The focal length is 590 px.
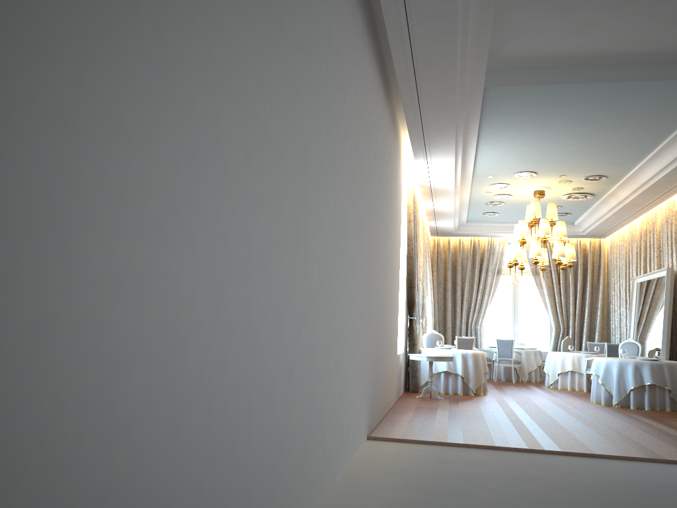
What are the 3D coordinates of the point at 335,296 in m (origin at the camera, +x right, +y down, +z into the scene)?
(-0.02, 0.33, 4.56)

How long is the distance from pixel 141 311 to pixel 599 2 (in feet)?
19.7

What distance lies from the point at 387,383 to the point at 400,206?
10.3 ft

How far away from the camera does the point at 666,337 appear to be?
36.9ft

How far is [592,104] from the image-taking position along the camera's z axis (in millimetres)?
7938

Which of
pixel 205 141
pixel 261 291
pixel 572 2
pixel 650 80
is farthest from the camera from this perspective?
pixel 650 80

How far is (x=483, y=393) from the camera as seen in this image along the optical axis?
38.2 ft

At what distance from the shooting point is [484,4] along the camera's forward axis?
5577 millimetres

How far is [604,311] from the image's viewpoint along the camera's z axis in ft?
55.0

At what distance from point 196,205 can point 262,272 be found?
0.79 metres

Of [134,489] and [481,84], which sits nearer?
[134,489]

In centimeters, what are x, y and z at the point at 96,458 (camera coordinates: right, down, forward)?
(-62, 53, 151)

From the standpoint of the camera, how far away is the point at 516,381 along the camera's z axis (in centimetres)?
1514

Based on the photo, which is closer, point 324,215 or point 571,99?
point 324,215

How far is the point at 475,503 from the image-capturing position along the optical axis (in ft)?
13.8

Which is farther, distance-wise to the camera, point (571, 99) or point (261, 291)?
point (571, 99)

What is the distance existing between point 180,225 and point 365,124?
4.26 meters

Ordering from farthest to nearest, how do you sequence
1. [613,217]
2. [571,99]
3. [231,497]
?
[613,217] → [571,99] → [231,497]

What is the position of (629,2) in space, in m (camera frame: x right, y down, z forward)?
(2.94, -2.55, 5.94)

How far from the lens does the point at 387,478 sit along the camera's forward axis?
15.7ft

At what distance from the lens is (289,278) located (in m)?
3.27

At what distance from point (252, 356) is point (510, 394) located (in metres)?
10.2

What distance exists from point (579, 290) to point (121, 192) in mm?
16939
